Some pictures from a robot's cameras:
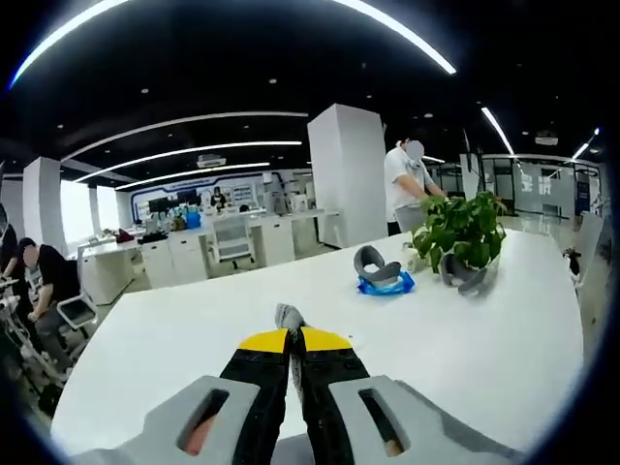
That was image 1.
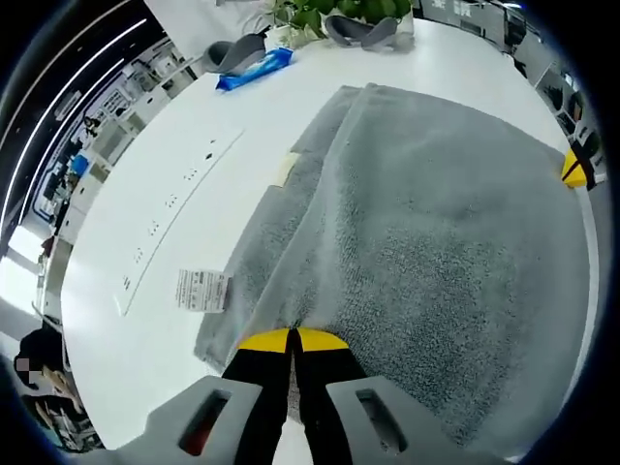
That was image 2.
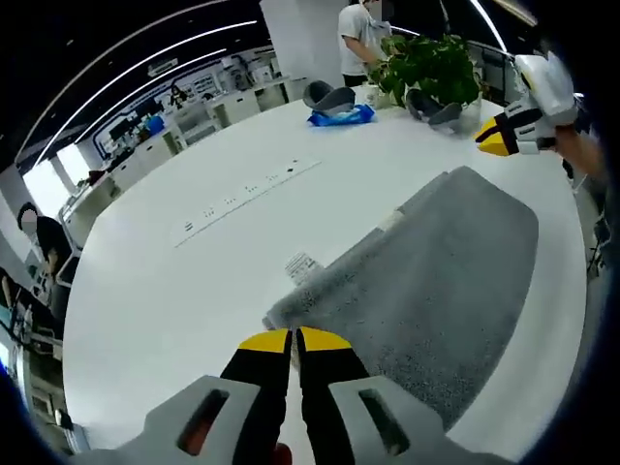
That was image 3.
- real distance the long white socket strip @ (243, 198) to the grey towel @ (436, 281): 0.30 meters
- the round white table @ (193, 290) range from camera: 0.22 meters
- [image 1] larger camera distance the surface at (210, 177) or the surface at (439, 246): The surface at (210, 177)
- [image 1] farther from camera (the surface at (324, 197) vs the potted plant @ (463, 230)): The surface at (324, 197)
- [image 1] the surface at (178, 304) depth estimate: 0.58 meters
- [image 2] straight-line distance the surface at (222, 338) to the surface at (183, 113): 0.51 meters
